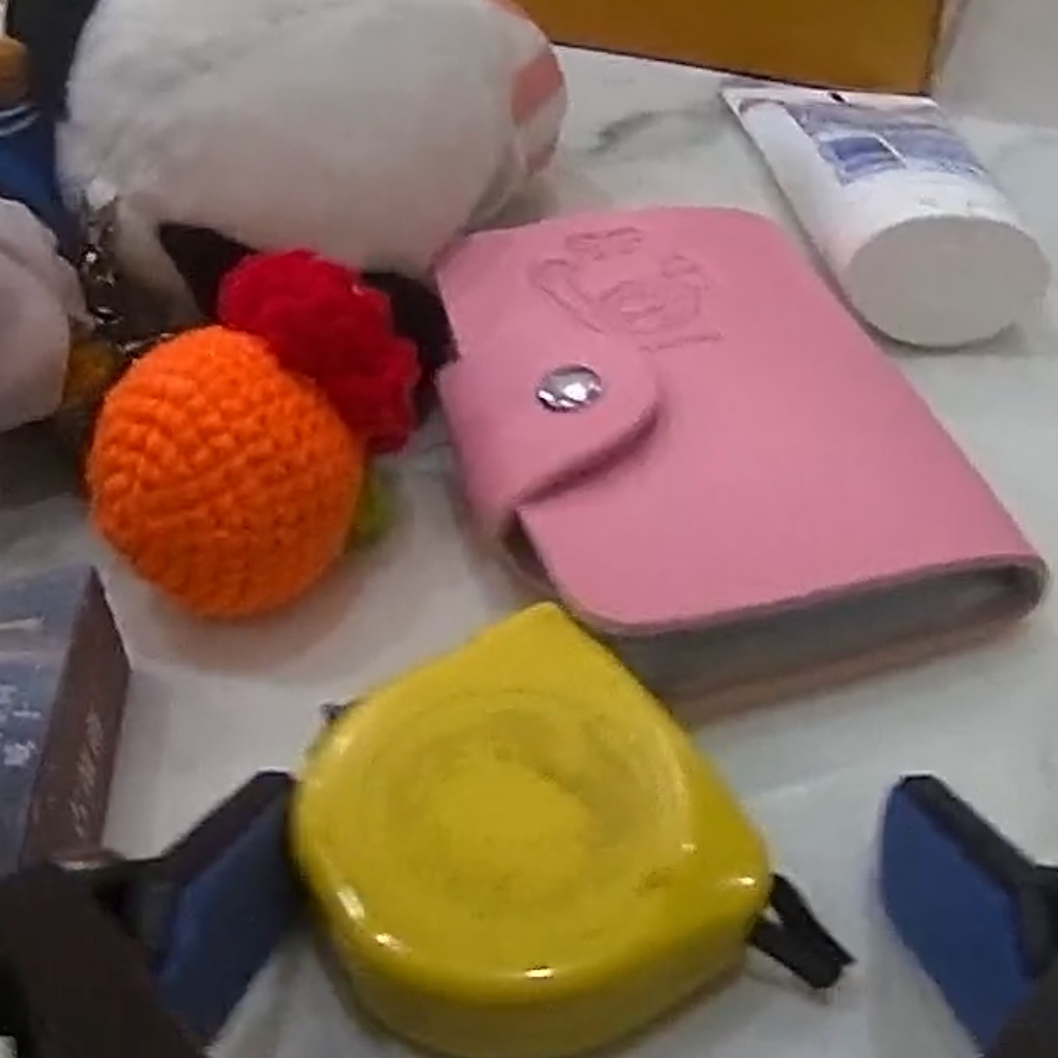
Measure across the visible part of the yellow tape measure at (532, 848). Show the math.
Actual size ≈ 4.4 cm
Endpoints: (332, 955), (705, 757)
Size in pixels = √((705 − 332)² + (955 − 757)²) = 422 px
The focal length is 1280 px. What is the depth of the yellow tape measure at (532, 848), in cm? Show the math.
Distance from the camera = focal length × actual size / size in pixels = 1280 × 4.4 / 422 = 13.3 cm
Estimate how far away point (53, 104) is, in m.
0.201
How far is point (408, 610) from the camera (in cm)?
19.3
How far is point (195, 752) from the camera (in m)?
0.172
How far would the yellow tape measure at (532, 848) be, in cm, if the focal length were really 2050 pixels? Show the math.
Distance from the camera = focal length × actual size / size in pixels = 2050 × 4.4 / 422 = 21.4 cm
